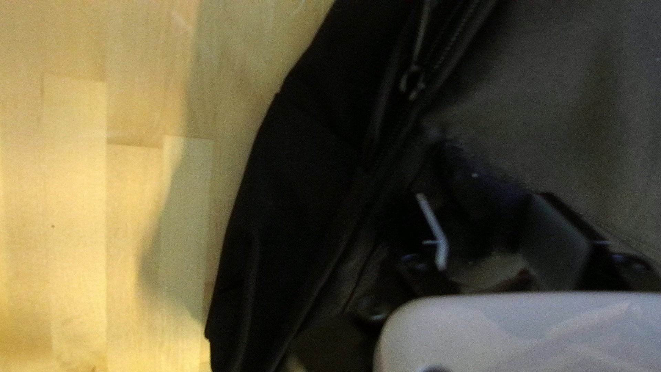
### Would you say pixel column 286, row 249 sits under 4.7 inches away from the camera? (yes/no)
No.

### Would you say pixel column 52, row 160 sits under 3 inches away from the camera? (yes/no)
No.

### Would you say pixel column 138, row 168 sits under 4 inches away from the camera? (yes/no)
No.

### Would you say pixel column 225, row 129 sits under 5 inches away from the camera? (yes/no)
No.

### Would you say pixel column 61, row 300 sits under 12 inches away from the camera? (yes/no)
Yes.

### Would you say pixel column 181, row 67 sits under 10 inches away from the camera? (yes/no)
Yes.

